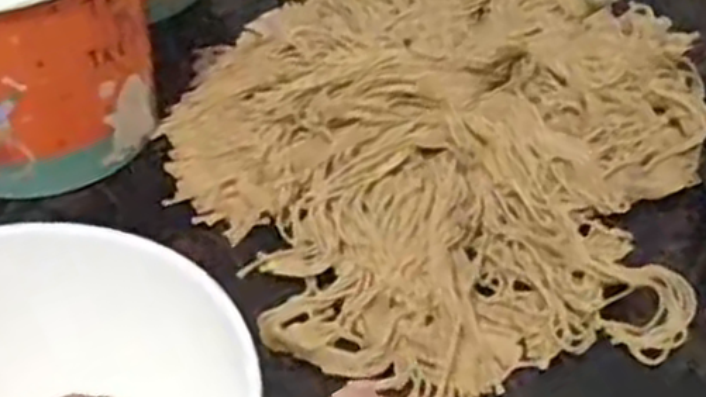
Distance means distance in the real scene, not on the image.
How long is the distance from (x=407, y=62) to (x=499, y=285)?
0.477ft

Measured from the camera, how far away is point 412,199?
0.489 metres

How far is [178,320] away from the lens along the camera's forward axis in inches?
12.89

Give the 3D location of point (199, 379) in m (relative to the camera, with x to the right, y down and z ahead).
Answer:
(-0.049, 0.059, 0.315)

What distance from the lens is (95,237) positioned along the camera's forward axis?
0.346 meters

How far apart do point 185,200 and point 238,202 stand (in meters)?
0.034

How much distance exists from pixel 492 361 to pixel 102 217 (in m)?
0.237

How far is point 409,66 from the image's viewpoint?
0.543 meters

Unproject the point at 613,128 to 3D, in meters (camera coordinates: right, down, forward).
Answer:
(0.153, -0.041, 0.543)

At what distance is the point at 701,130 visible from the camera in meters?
0.542

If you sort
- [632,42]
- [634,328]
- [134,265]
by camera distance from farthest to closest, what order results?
[632,42], [634,328], [134,265]

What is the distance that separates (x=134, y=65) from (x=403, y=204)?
0.177 metres

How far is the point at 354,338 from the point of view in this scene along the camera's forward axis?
46.6 centimetres

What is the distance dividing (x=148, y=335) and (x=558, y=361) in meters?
0.213

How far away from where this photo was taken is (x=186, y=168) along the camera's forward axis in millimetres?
560

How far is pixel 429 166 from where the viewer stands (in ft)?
1.642

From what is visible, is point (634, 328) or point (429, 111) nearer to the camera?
point (634, 328)

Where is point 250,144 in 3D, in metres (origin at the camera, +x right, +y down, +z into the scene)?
(-0.058, -0.031, 0.550)

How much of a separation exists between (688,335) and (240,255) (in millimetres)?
240

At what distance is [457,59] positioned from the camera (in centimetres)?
53.8

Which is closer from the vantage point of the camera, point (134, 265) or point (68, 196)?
point (134, 265)

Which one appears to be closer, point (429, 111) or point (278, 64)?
point (429, 111)

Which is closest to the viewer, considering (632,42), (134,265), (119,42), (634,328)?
(134,265)
